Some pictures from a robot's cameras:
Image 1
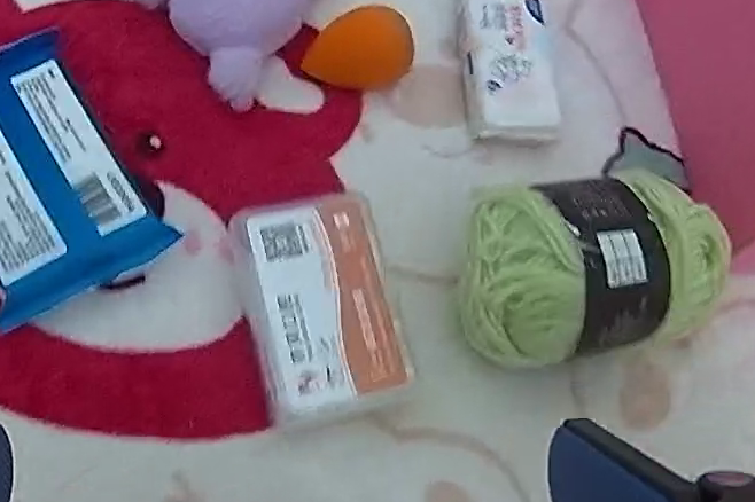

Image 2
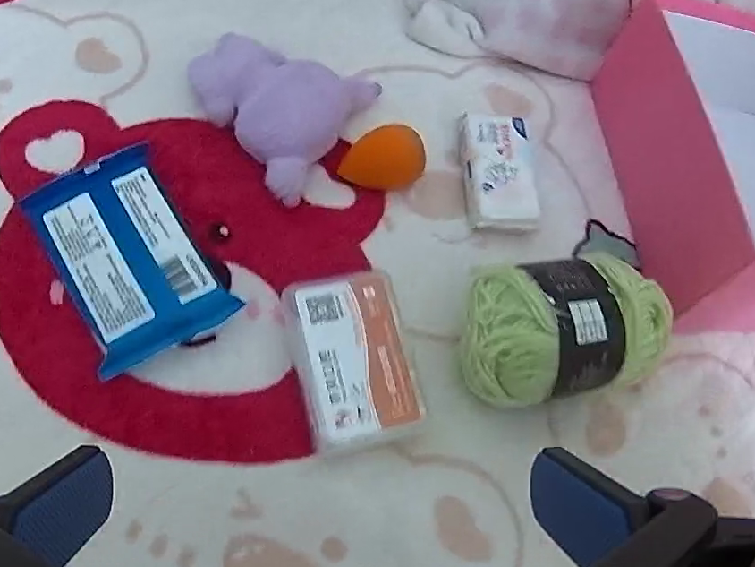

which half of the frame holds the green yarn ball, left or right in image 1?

Right

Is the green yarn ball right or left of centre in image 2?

Right

